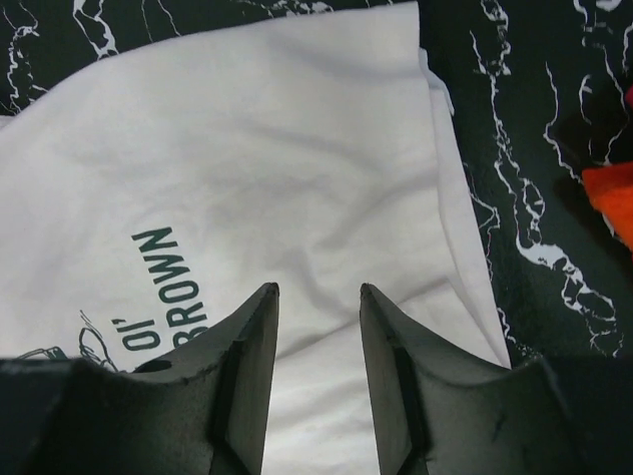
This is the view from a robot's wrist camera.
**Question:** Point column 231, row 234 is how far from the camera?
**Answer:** about 263 mm

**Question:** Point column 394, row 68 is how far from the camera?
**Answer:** about 238 mm

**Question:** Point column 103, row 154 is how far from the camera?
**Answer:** about 264 mm

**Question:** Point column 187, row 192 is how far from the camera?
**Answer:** about 262 mm

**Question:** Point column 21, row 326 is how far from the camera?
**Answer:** about 292 mm

